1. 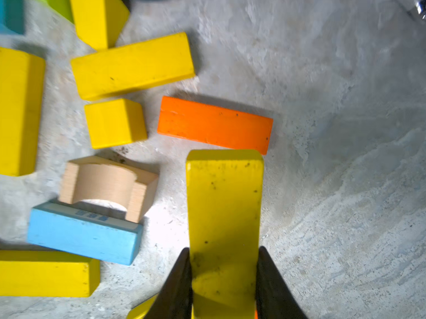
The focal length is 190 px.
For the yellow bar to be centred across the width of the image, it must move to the right.
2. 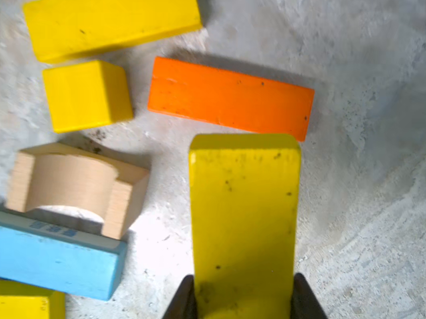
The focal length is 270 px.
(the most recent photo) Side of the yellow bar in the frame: left.
